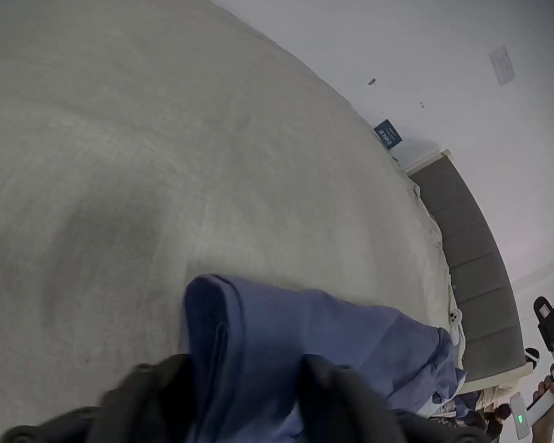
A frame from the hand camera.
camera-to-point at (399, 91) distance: 38 in
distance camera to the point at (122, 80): 5 in
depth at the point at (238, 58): 12 in
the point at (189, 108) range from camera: 7 in
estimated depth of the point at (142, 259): 4 in
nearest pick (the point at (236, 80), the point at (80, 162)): The point at (80, 162)
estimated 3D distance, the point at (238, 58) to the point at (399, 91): 41 in
